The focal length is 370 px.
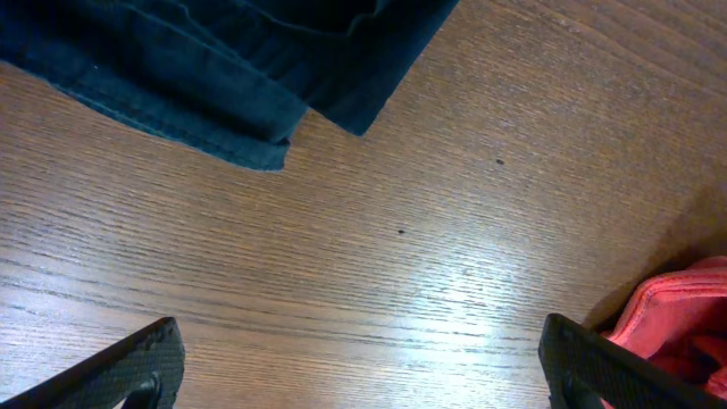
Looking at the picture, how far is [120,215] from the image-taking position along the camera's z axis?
0.144 meters

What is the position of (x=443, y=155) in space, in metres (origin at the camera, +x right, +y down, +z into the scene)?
(0.033, -0.021, 0.156)

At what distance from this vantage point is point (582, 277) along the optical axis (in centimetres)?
19.7

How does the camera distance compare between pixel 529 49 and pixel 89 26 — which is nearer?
pixel 89 26

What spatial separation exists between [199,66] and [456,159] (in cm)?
10.4

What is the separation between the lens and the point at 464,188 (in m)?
0.164

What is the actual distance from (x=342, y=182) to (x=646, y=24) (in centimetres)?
13.9

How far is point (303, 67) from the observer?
0.095m

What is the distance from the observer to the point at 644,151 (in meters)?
0.172

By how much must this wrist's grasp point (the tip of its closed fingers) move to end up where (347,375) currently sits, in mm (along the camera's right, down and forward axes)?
(-9, 57, 102)

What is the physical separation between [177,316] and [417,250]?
0.113 meters

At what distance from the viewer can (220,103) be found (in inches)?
4.11

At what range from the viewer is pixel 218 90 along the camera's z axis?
0.103m

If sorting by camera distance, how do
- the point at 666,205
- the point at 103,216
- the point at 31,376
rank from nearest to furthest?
the point at 103,216
the point at 31,376
the point at 666,205

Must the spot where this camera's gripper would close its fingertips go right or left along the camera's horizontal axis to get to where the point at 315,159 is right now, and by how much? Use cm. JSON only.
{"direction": "left", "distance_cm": 1.9}

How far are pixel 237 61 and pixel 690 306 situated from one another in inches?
10.48

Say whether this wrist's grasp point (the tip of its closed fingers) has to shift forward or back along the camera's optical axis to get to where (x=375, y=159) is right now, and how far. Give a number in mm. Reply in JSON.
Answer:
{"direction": "forward", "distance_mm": 57}

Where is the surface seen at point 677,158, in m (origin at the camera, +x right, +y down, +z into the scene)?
(0.151, -0.023, 0.176)

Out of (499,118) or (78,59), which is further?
(499,118)

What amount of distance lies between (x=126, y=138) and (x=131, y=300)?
0.072 meters

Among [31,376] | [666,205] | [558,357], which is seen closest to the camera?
[558,357]

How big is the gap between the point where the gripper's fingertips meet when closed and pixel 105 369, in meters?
0.055

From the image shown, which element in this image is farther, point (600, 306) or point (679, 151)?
point (600, 306)

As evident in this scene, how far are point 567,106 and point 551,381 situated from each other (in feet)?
0.379

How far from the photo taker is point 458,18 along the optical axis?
0.136m

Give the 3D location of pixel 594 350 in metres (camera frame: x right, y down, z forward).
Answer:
(0.047, 0.029, 0.074)

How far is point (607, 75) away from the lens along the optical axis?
0.154 meters
